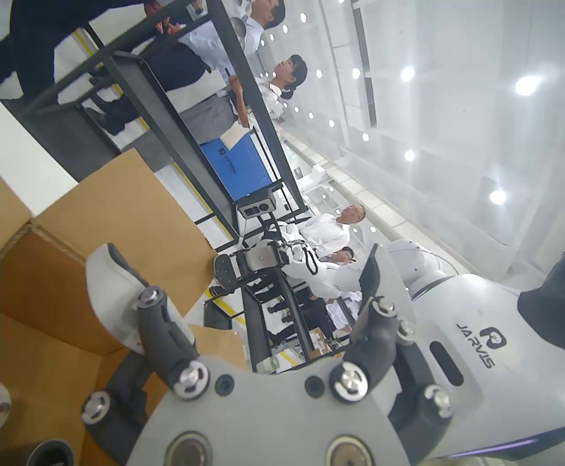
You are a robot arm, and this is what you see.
- viewer distance to the surface at (101, 152): 88.3 centimeters
- the surface at (288, 123) distance from the surface at (334, 431): 719.4 centimeters
- sensor-to-surface at (127, 382) distance: 7.5 centimeters
- the surface at (288, 123)-the surface at (295, 397) closer to camera: the surface at (295, 397)
